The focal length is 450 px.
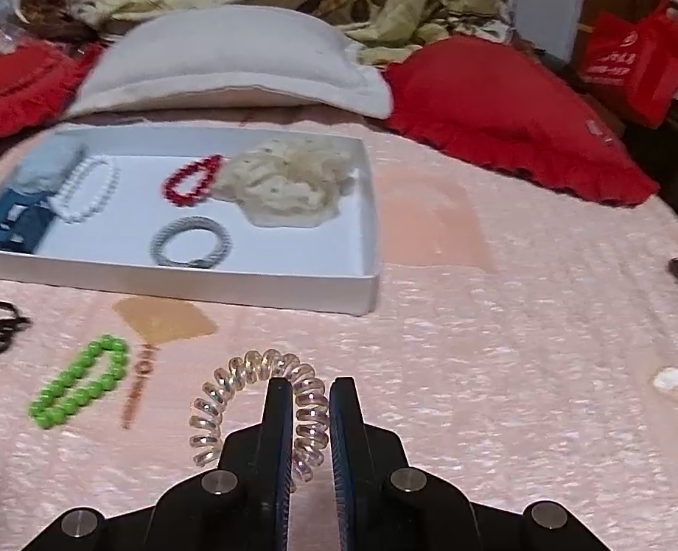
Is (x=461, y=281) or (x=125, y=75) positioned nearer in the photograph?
(x=461, y=281)

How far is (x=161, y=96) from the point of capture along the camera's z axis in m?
0.48

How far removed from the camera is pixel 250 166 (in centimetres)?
36.8

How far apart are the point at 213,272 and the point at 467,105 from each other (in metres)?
0.40

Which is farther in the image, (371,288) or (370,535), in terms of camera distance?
(371,288)

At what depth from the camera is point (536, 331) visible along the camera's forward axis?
1.009 ft

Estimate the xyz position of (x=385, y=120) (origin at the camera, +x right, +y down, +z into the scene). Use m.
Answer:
(0.058, -0.185, 0.522)

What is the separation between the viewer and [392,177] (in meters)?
0.44

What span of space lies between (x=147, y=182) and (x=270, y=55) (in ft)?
0.71

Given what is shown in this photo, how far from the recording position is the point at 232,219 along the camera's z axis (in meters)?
0.37

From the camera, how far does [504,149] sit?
496mm

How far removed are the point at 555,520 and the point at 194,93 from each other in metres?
0.53

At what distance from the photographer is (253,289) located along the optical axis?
28.6cm

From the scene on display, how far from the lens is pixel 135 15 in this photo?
2.528 feet

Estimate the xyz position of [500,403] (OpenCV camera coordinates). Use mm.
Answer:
(99, 77, 258)

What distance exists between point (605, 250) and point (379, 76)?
0.33 metres

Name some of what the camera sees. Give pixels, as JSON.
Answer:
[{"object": "clear spiral hair tie", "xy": [249, 376]}]

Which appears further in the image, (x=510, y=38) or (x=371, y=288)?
(x=510, y=38)
